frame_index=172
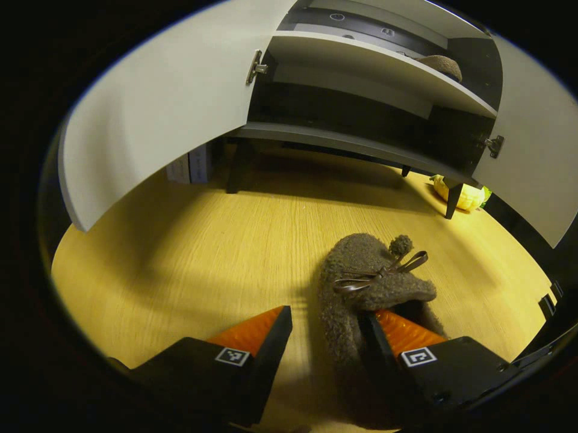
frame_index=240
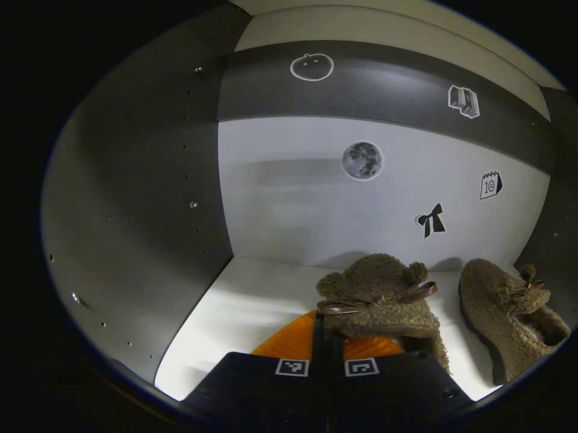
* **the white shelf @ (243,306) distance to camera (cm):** 19
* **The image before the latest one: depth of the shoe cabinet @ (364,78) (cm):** 37
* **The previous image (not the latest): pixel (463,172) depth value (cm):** 28
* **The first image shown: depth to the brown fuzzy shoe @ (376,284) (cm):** 12
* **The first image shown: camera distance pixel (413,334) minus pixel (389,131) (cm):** -39
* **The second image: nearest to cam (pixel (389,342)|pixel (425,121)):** pixel (389,342)
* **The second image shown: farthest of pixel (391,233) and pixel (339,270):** pixel (339,270)
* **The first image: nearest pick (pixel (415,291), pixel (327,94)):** pixel (415,291)
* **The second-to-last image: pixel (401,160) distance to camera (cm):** 26
